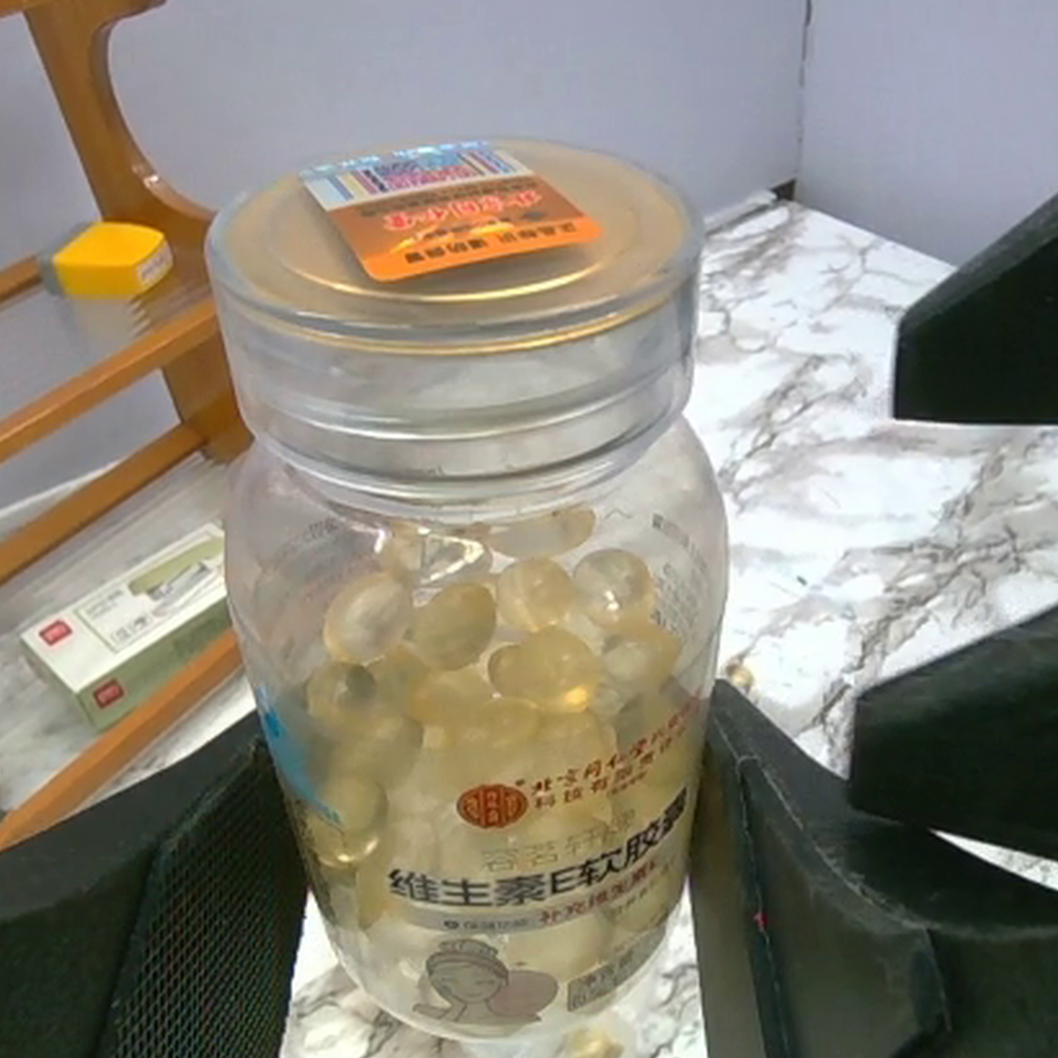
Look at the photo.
Measure the yellow weekly pill box seen at <107, 259> for me, longest side. Use metres.
0.061 metres.
width of the pill bottle seen at <478, 538> (metres)?
0.047 metres.
Which of the yellow weekly pill box seen at <107, 259> and the round gold-topped cap seen at <277, 251> is at the front, depth-wise?
The round gold-topped cap.
How far is the pill bottle seen at <478, 538> from where the picture was taken (metres)?
0.080 metres.
In the actual world, the pill bottle seen at <478, 538> is how far from the round gold-topped cap seen at <277, 251> (metres)?
0.026 metres.
